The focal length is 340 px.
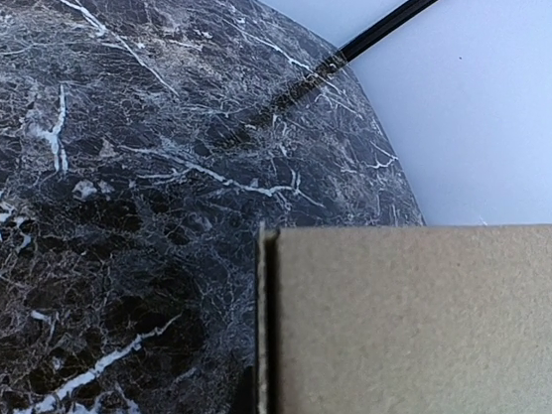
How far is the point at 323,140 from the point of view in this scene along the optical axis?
1.466 ft

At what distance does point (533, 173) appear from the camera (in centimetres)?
55.0

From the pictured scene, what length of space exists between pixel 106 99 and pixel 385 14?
0.727m

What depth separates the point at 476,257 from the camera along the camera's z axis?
52 millimetres

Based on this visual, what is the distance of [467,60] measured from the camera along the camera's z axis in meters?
0.623

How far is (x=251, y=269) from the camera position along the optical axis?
10.32 inches

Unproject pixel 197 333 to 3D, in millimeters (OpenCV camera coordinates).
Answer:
(-50, 81, 205)

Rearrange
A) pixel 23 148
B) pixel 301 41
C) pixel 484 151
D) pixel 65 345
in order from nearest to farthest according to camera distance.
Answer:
pixel 65 345 < pixel 23 148 < pixel 301 41 < pixel 484 151

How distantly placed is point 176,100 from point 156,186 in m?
0.091

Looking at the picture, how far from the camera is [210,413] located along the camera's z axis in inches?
7.26

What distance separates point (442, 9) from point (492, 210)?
0.476 metres

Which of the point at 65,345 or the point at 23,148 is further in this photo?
the point at 23,148

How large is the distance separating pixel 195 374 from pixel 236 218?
0.420ft

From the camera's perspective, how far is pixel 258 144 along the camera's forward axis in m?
0.338

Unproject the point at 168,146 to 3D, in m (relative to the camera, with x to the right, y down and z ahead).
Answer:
(-0.083, -0.047, 0.252)

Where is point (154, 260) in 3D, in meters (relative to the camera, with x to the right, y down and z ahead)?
(-0.077, 0.034, 0.206)

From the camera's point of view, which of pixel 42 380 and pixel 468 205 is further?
pixel 468 205

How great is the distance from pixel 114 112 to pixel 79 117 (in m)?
0.030

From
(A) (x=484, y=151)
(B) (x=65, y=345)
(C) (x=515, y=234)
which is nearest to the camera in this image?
(C) (x=515, y=234)

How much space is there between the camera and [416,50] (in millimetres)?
697

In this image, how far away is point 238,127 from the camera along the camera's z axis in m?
0.326

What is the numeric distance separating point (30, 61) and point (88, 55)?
0.052 meters
